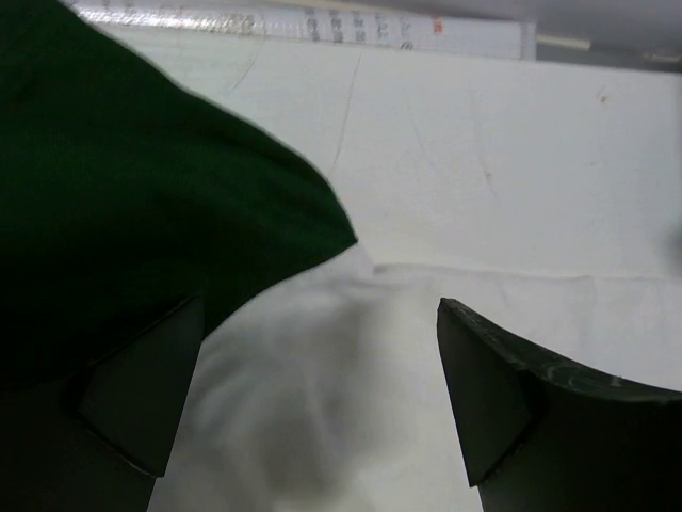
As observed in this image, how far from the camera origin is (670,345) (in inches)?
12.57

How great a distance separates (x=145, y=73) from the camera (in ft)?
0.474

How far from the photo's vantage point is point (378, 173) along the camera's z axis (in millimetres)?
192

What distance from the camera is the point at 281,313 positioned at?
167 millimetres

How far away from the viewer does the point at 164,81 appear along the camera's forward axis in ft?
0.485

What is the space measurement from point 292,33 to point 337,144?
50mm

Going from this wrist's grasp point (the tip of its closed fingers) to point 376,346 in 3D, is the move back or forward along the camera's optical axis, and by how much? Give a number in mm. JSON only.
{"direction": "forward", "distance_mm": 39}

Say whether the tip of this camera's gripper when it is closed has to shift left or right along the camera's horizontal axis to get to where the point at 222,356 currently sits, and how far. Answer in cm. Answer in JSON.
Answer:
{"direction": "left", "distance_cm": 3.6}

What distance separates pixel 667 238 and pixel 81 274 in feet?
1.276

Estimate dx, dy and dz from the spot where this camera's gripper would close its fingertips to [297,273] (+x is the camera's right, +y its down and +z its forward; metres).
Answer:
(-0.009, -0.011, 0.021)

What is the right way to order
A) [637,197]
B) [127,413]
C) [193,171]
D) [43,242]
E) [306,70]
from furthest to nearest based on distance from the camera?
1. [637,197]
2. [306,70]
3. [193,171]
4. [43,242]
5. [127,413]

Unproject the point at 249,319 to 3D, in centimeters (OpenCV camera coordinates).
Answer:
(-3.2, 2.3, 16.1)

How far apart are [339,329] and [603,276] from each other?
0.671ft

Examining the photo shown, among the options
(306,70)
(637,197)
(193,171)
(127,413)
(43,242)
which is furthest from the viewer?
(637,197)

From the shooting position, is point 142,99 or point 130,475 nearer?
point 130,475

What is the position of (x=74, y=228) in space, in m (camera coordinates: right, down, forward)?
(-0.080, -0.010, 0.129)

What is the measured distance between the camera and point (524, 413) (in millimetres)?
79

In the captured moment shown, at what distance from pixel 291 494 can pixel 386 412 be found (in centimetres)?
5.3

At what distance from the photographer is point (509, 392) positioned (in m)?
0.086

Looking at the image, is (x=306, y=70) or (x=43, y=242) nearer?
(x=43, y=242)

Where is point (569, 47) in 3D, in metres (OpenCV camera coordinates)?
(0.160, -0.144, 0.280)

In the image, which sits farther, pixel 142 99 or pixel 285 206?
pixel 285 206

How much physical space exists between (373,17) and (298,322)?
0.150 metres

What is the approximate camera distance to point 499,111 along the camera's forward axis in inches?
9.14

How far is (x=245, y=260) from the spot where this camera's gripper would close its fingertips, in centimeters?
3.3

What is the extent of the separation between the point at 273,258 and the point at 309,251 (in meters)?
0.016

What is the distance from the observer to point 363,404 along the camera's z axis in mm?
184
